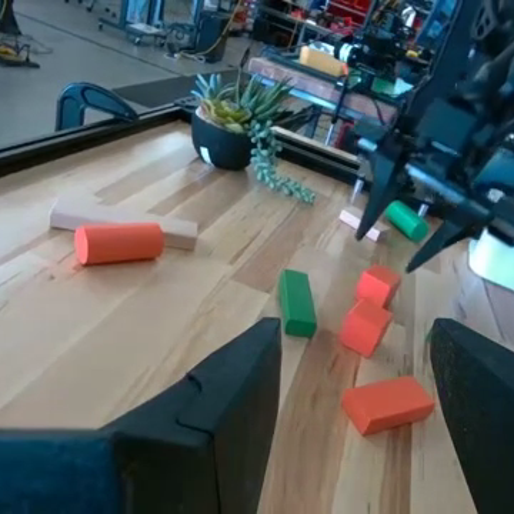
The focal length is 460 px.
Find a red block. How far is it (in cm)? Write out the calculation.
Location: (387, 404)
Edges: (382, 382), (393, 426)
Apparent span = √((393 − 382)² + (426 − 382)²) = 45 px
Physical span ≈ 3.0 cm
Distance from the camera = focal length × physical span / apparent span = 460 × 3.0 / 45 = 30.7 cm
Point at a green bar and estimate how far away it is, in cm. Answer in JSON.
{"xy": [296, 300], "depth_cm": 38.5}
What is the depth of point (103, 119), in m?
0.624
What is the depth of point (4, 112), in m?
2.821
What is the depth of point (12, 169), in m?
0.441
